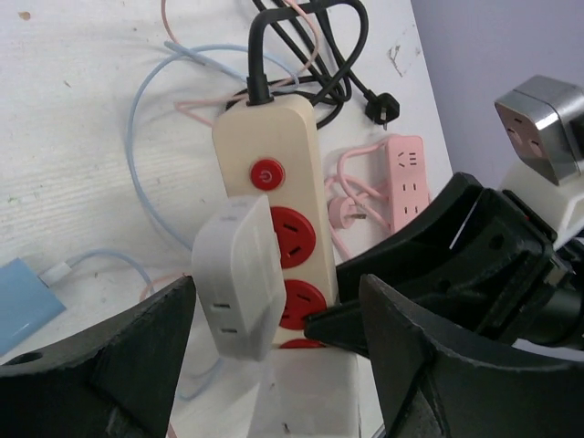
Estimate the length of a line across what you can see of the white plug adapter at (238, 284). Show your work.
Physical size ≈ 6.6 cm
Opposite edges: (225, 203), (251, 359)
Apparent size = √((251 - 225)² + (359 - 203)²) = 158 px
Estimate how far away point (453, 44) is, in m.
0.59
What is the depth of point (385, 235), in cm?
47.1
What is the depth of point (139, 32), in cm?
28.6
